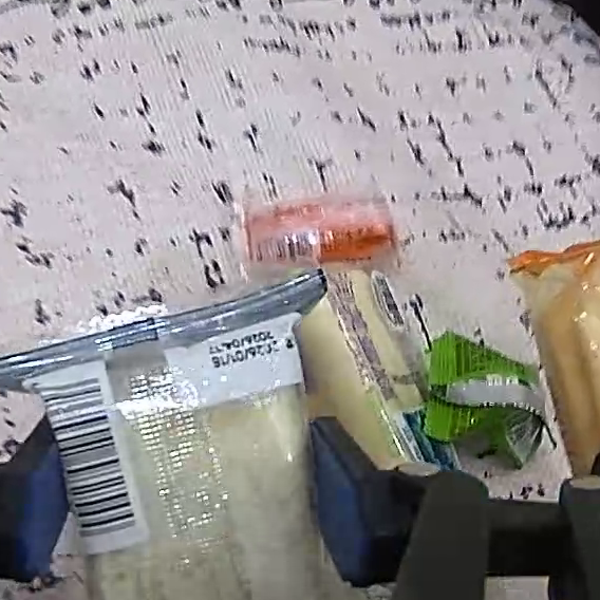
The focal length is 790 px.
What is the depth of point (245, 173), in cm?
31.3
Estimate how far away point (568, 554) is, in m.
0.08
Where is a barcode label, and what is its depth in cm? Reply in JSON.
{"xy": [75, 396], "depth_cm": 13.7}
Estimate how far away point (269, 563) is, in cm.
13.2
